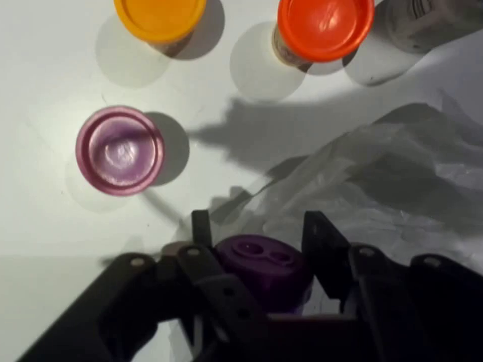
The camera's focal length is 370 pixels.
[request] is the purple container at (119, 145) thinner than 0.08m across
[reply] Yes.
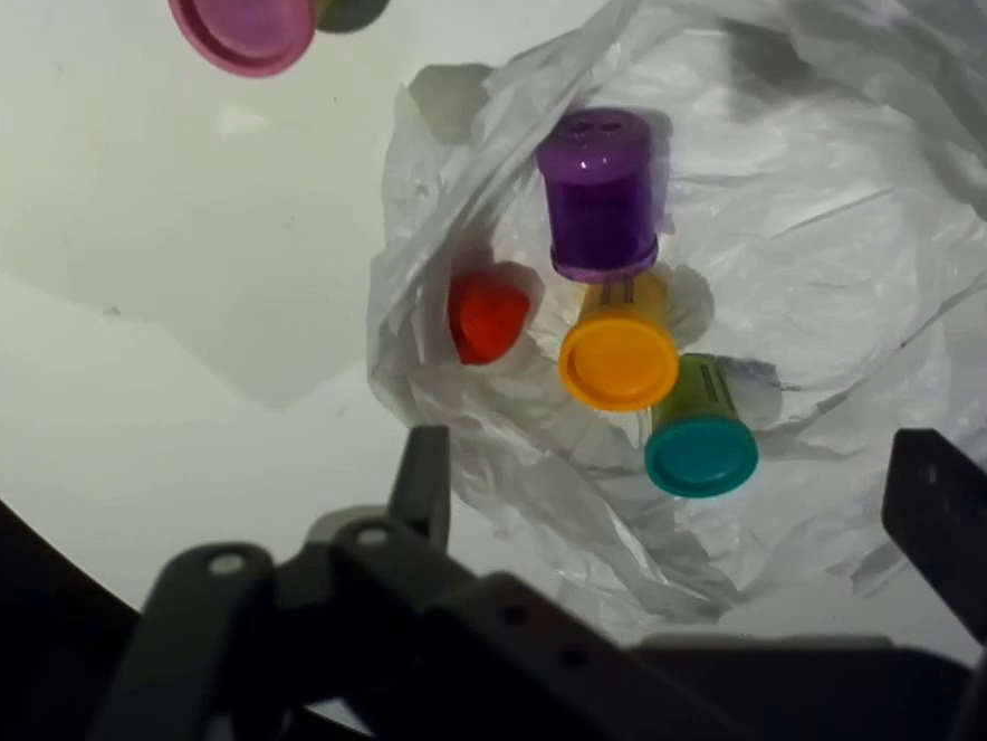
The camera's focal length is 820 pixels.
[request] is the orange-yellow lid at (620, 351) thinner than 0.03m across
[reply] No.
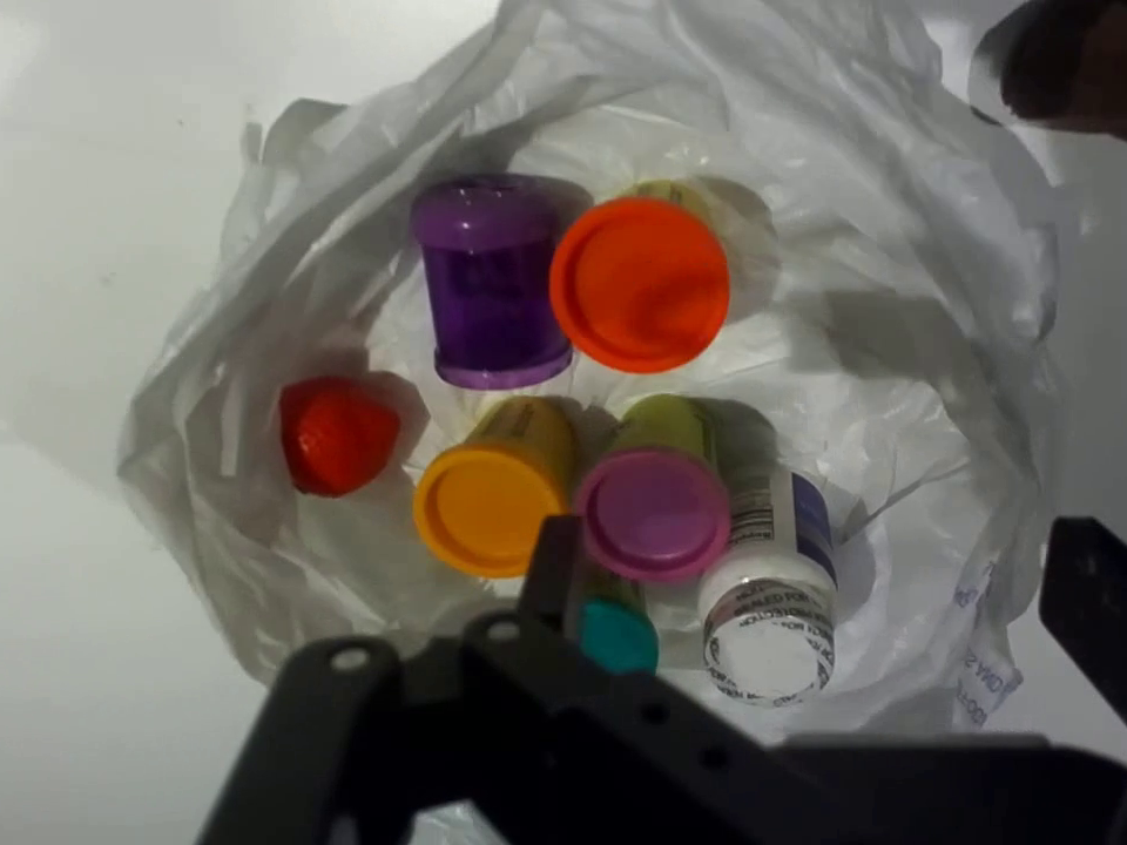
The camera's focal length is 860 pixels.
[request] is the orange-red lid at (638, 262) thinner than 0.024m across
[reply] No.
